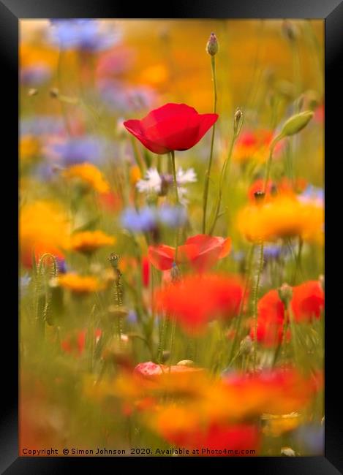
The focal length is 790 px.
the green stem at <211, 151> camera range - 52.9 centimeters
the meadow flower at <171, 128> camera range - 49.6 centimeters
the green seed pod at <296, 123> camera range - 52.9 centimeters
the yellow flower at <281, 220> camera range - 53.2 centimeters
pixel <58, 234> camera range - 53.6 centimeters
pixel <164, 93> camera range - 53.2 centimeters
